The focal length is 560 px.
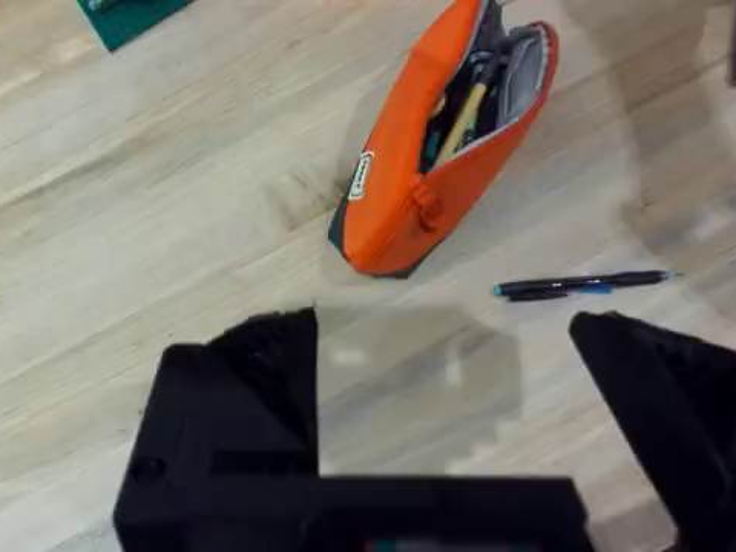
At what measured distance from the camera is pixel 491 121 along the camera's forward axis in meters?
0.447

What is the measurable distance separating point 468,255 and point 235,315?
199 millimetres

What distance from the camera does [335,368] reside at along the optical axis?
17.91 inches

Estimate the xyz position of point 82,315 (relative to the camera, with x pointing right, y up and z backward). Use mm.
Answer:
(-240, -33, -449)

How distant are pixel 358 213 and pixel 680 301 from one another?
27.2 cm

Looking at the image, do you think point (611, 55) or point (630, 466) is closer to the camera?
point (630, 466)

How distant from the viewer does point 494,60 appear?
449 millimetres

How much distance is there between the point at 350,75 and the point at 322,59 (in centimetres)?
2.9

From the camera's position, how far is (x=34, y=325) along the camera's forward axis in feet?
1.461

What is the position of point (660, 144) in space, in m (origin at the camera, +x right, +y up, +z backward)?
(0.242, 0.109, -0.491)

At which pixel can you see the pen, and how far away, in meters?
[584,284], 0.467 meters

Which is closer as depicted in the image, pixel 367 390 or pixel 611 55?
pixel 367 390

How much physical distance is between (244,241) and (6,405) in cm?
23.9

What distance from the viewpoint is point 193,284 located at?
1.498ft

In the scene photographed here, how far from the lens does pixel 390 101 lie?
0.428 m

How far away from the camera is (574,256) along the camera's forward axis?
1.561ft

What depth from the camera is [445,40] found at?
40.8cm

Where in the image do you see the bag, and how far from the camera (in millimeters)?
(422, 154), 419 millimeters
